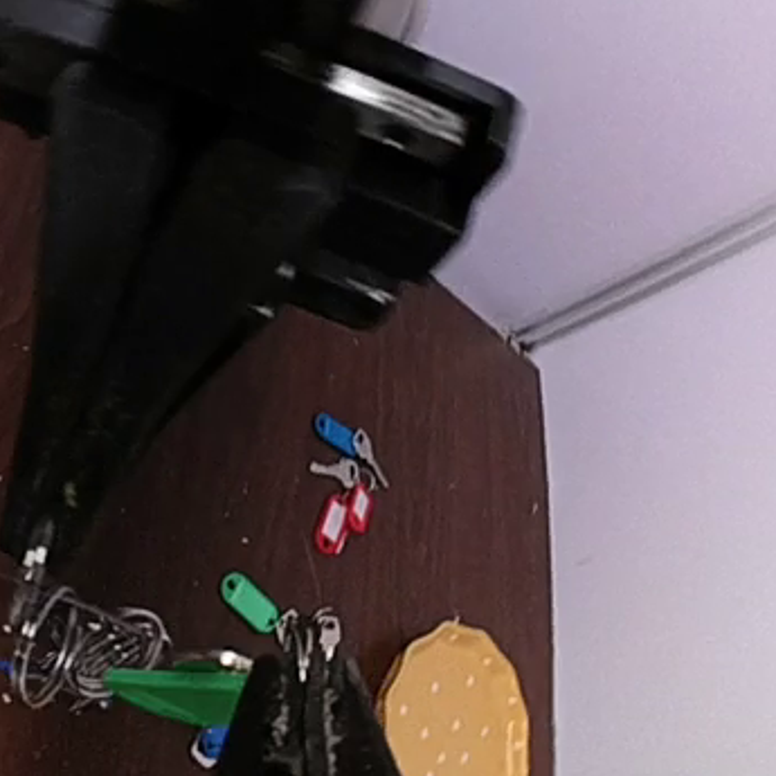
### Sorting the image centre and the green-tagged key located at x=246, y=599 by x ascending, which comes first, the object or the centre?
the object

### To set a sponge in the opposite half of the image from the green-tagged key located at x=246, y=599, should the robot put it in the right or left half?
right

